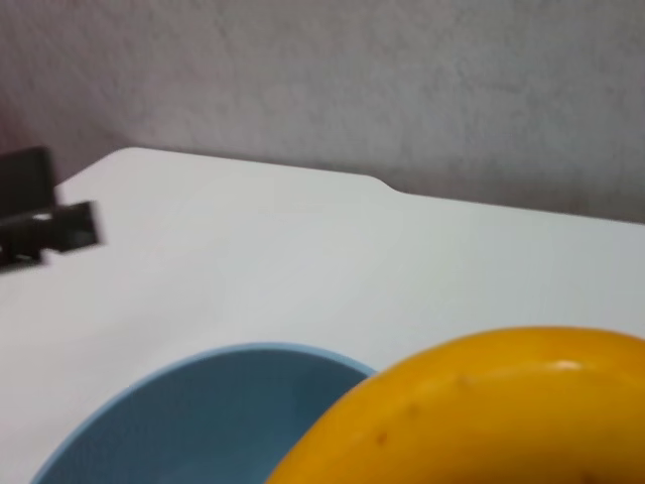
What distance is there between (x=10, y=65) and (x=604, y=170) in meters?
0.81

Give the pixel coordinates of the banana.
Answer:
[484, 413]

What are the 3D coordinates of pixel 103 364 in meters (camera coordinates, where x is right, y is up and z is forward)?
(-0.167, -0.090, 0.455)

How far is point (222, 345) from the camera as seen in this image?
449 millimetres

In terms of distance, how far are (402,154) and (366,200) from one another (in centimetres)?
6.0

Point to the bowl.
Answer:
(201,413)

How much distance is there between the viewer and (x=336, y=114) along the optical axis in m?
0.62

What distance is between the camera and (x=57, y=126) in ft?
3.05

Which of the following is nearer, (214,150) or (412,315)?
(412,315)

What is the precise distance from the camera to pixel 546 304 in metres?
0.42

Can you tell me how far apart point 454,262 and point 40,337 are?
339mm

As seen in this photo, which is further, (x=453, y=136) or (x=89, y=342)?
(x=453, y=136)

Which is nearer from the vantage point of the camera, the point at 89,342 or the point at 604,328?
the point at 604,328

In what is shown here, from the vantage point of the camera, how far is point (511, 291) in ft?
1.44

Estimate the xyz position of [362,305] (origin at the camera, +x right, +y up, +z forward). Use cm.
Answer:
(2.5, -4.6, 45.7)

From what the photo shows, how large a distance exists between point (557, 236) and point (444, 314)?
12.5 centimetres

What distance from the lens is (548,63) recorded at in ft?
1.55

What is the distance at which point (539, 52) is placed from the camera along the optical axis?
47.1cm

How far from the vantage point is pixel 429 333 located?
0.42 m
